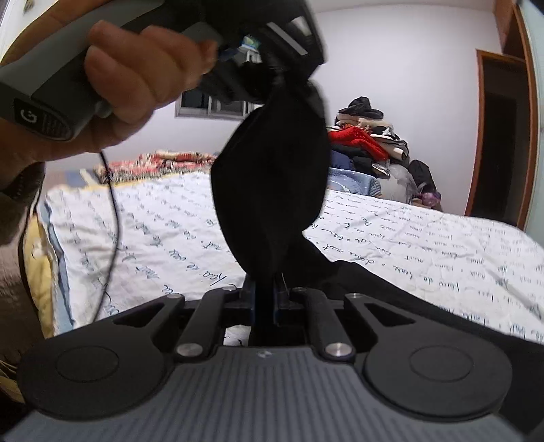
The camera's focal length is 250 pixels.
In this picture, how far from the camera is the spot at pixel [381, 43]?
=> 229.8 cm
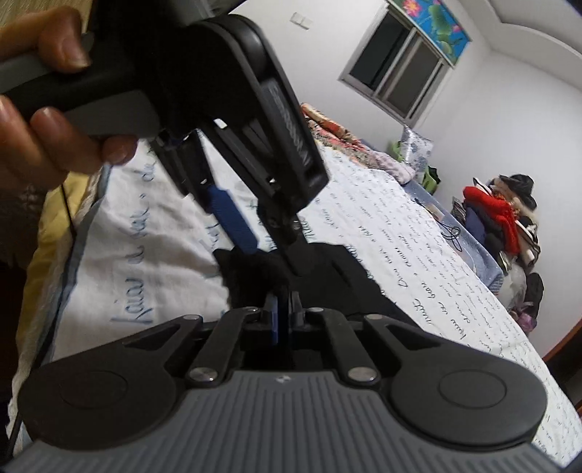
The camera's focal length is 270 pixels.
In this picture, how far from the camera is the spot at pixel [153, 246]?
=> 20.2 cm
